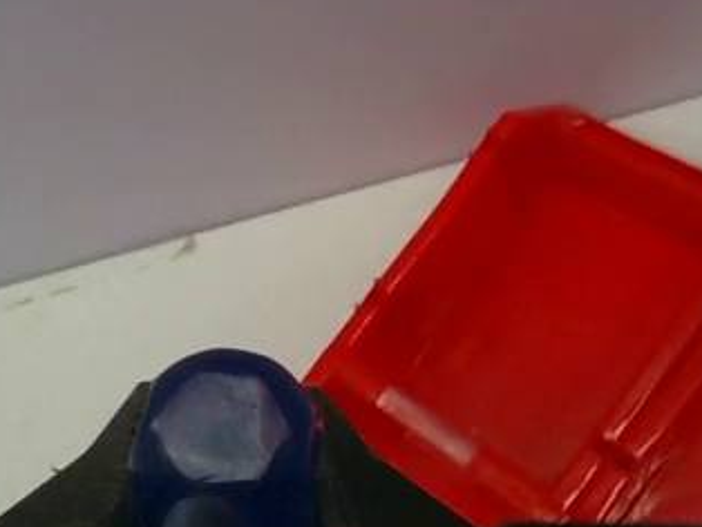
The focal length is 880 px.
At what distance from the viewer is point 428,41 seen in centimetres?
41.8

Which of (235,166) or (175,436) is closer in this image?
(175,436)

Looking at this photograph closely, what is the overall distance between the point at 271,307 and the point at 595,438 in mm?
202

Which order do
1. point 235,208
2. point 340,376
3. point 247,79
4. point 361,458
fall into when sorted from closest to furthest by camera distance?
point 361,458 → point 340,376 → point 247,79 → point 235,208

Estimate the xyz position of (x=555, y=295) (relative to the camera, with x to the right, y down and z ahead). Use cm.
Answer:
(9.9, 1.6, 45.0)

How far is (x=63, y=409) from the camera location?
496 mm

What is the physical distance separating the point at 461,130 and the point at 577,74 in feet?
0.211

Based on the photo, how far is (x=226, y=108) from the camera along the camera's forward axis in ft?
1.427

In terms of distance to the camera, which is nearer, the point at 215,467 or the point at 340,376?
the point at 215,467

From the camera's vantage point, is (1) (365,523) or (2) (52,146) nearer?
(1) (365,523)

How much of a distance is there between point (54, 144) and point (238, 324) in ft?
0.463

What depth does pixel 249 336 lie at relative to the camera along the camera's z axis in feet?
1.597

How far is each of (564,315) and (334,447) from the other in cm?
34.9

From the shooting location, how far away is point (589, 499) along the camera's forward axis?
0.340 metres

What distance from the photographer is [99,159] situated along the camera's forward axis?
0.454 m

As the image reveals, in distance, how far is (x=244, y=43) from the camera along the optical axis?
0.398 meters

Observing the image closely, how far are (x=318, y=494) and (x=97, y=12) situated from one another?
0.316m

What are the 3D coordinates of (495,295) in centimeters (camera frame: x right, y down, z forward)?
(7.1, 1.6, 45.6)

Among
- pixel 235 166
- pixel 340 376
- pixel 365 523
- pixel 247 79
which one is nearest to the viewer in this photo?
pixel 365 523

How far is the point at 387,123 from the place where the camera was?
468 mm

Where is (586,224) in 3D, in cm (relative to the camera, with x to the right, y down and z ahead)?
(11.7, -2.0, 46.1)

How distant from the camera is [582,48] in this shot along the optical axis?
0.442 meters

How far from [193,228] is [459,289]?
17.0cm
